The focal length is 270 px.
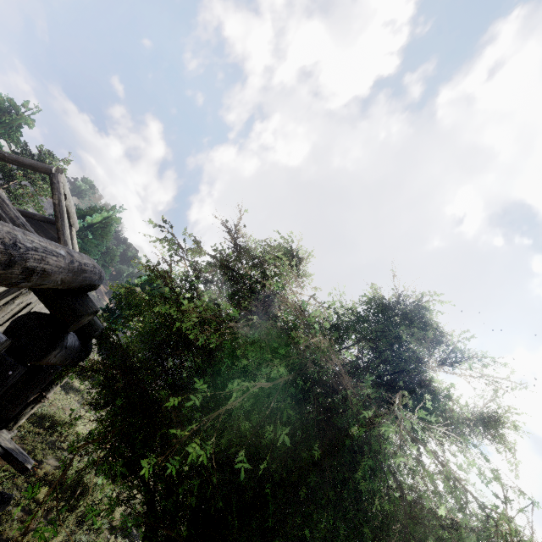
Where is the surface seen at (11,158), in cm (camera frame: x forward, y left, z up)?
(1116, 1069, 462)

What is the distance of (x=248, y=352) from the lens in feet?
6.87

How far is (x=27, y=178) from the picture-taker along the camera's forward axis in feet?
68.4

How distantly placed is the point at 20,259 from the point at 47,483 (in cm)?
1104

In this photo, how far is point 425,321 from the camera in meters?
4.95

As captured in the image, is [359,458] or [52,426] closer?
[359,458]

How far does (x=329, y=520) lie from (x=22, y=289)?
799 cm

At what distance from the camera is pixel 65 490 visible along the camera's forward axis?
8.95 m

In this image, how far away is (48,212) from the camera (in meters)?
73.3

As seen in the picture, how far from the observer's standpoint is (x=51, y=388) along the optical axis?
21.0 feet

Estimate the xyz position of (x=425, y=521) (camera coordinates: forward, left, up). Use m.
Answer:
(3.83, -2.19, -3.54)

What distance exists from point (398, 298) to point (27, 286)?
5.00 m

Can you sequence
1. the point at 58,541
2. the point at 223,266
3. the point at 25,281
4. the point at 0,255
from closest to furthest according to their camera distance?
the point at 0,255 → the point at 25,281 → the point at 223,266 → the point at 58,541

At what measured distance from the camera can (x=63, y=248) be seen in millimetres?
2494

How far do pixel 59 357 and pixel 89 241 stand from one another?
3062 cm

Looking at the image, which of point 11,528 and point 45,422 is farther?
point 45,422

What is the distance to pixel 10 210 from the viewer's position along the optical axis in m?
3.36

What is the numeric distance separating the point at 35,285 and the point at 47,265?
0.85 ft

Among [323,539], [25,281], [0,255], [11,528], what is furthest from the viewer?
[11,528]

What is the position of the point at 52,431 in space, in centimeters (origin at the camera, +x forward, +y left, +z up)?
(1079, 872, -639)

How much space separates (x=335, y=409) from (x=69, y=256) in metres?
2.85

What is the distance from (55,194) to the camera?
38.1 feet
